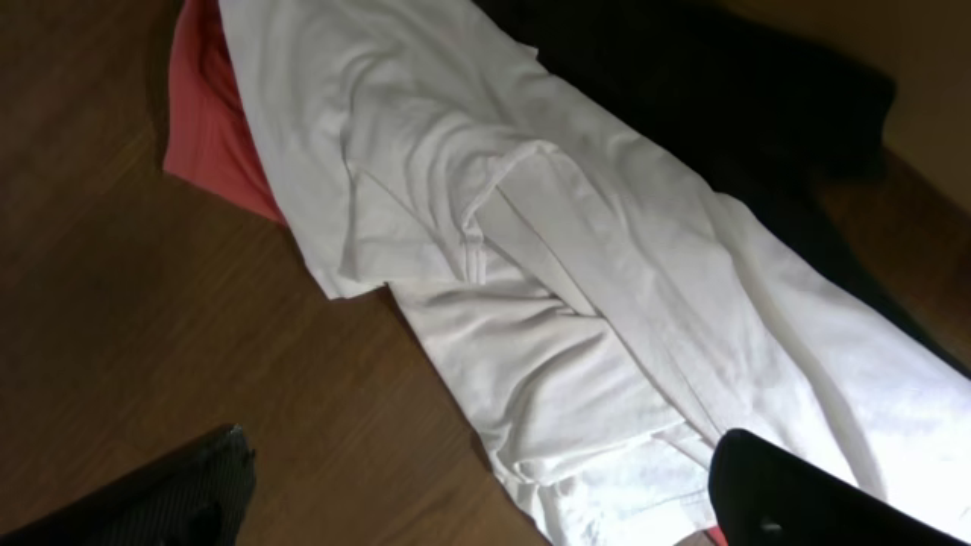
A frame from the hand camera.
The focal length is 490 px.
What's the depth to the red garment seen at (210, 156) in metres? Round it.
0.29 meters

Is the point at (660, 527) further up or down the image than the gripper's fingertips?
down

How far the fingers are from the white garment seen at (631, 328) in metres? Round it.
0.20 meters

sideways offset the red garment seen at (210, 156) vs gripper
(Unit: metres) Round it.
left: 0.16 meters

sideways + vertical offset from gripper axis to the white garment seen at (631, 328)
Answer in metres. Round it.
right: 0.08 meters, down: 0.07 meters

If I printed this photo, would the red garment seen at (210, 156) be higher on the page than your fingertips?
yes

